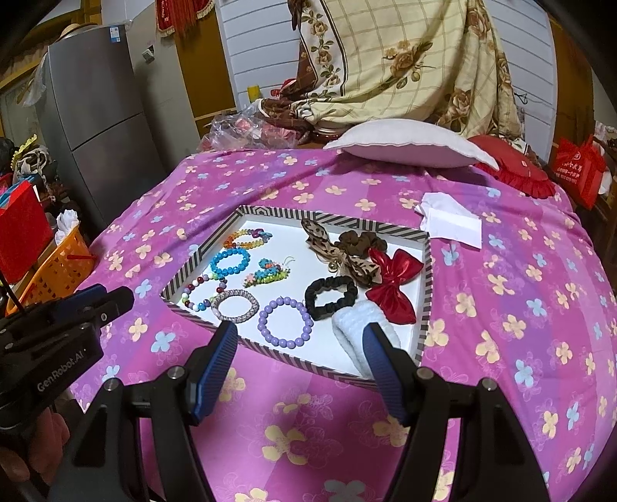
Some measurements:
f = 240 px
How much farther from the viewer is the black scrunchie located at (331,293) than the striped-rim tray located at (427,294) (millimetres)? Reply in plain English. It's 56 mm deeper.
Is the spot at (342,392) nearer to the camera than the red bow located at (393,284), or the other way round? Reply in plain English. The spot at (342,392), it seems.
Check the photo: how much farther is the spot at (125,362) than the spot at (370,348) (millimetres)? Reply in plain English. About 153 mm.
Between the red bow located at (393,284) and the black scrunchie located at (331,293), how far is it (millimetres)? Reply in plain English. They're about 80 mm apart.
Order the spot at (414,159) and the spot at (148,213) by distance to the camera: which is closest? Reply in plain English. It's the spot at (414,159).
